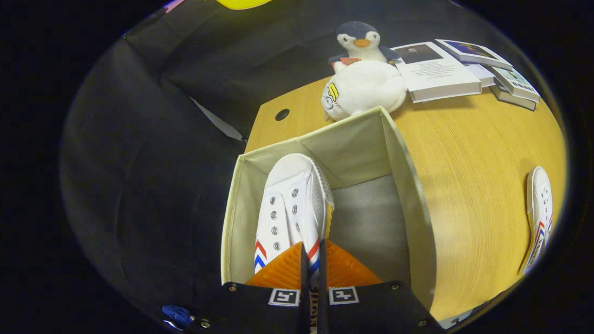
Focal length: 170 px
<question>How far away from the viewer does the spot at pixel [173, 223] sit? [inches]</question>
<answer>About 22.3 inches.</answer>
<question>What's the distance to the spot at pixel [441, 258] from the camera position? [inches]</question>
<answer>About 6.3 inches.</answer>
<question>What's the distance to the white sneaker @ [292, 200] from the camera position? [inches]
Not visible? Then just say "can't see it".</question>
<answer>About 6.1 inches.</answer>
